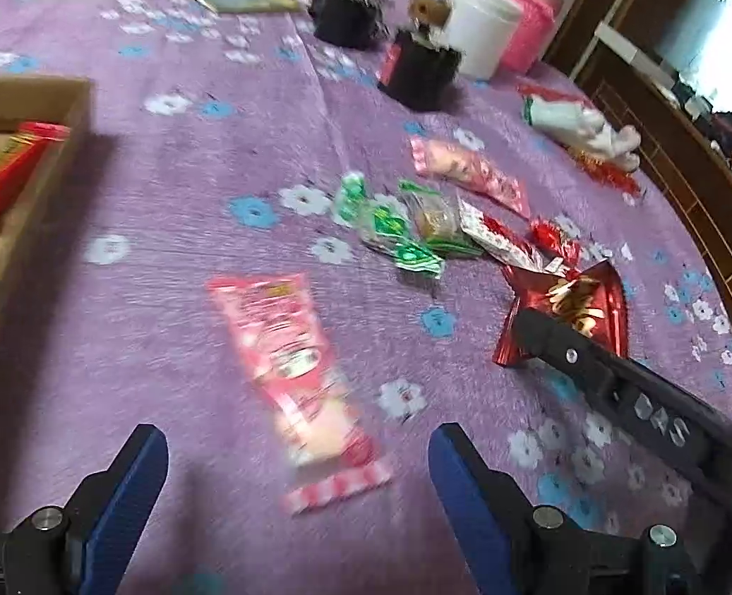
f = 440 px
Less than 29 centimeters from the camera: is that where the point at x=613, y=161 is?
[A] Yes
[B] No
[B]

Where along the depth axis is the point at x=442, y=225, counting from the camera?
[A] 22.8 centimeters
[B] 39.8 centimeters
[A]

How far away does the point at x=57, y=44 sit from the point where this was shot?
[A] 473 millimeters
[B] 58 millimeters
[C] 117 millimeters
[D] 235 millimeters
[D]

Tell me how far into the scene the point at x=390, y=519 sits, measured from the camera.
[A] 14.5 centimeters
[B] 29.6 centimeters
[A]

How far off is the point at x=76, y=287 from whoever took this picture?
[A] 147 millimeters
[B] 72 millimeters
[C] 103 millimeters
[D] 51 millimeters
[A]

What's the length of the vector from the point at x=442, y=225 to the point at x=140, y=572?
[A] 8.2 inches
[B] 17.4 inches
[A]

